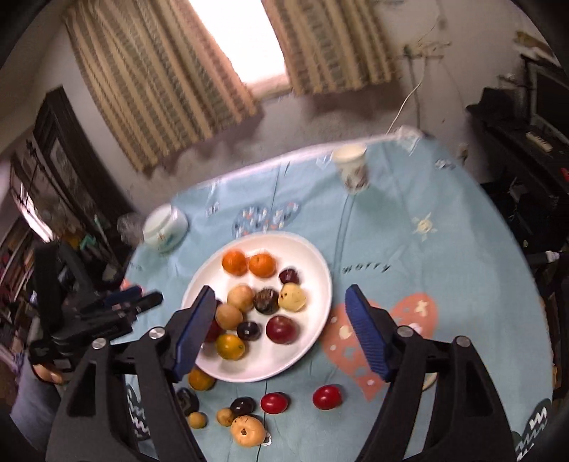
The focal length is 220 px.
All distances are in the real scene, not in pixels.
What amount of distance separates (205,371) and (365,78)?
98.3cm

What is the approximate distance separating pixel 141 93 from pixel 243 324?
1259mm

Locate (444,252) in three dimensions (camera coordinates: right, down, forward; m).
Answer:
(0.238, 0.029, 0.255)

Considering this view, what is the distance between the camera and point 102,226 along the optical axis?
1.324m

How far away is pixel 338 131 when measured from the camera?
0.980 metres

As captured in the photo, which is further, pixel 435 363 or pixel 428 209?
pixel 428 209

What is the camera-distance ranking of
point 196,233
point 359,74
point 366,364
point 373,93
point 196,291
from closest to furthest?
1. point 366,364
2. point 196,291
3. point 196,233
4. point 359,74
5. point 373,93

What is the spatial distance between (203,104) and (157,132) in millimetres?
382

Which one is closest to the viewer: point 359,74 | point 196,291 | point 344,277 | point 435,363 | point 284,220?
point 435,363

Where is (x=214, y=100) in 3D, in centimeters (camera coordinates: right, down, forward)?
(-30.0, -59.5, 82.2)

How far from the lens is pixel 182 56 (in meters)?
0.665

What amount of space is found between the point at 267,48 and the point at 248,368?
1112 millimetres

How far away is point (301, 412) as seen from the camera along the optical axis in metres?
0.199

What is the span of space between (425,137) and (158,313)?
779 millimetres

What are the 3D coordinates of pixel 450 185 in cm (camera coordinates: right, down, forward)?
(31.9, -8.9, 31.6)

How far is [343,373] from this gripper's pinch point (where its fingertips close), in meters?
0.177

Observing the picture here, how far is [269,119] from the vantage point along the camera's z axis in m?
0.973

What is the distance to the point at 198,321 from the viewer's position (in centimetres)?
9.2

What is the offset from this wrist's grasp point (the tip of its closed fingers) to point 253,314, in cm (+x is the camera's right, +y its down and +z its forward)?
(-4.4, 9.0, 18.9)

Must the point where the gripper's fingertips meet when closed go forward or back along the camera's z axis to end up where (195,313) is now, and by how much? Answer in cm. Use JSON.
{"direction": "back", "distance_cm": 3.8}

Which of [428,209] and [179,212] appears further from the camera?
[179,212]

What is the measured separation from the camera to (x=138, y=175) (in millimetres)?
1259

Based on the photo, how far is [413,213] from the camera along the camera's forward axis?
326 mm

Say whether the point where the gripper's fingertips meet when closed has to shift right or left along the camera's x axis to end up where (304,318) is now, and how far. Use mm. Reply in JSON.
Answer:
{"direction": "right", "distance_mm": 30}

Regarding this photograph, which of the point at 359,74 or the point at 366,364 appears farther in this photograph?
the point at 359,74

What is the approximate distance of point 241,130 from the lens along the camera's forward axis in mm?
1029

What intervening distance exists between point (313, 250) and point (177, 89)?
3.167 ft
